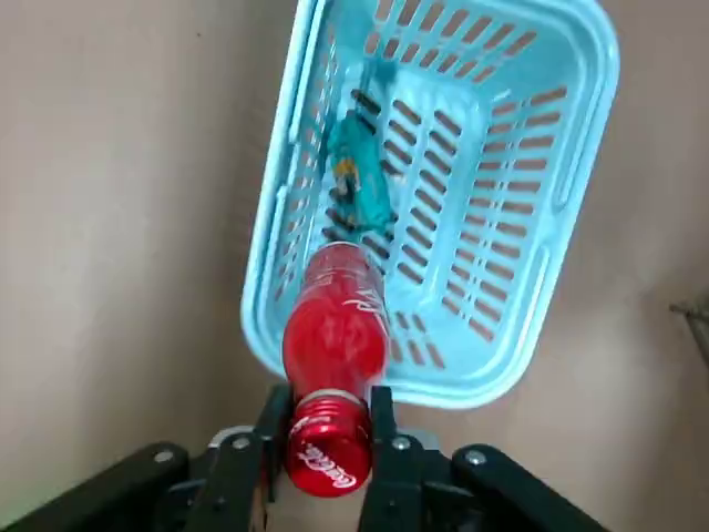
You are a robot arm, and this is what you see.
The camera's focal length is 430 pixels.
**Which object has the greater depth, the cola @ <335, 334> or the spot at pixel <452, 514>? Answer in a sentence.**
Of the two, the cola @ <335, 334> and the spot at pixel <452, 514>, the farther is the cola @ <335, 334>.

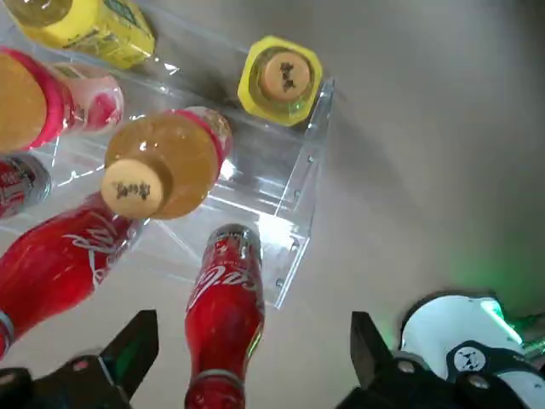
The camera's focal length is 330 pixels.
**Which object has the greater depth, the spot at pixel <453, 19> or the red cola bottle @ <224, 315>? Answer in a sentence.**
Of the two, the spot at pixel <453, 19> and the red cola bottle @ <224, 315>, the farther is the spot at pixel <453, 19>.

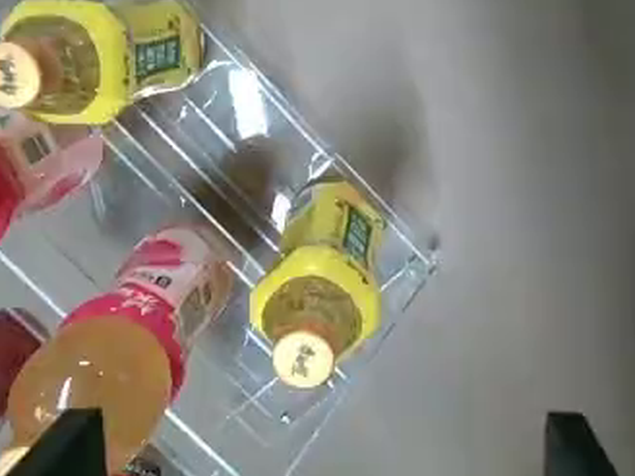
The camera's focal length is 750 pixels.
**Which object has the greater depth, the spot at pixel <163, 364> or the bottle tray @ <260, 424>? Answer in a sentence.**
Of the two, the spot at pixel <163, 364> and the bottle tray @ <260, 424>, the farther is the bottle tray @ <260, 424>.

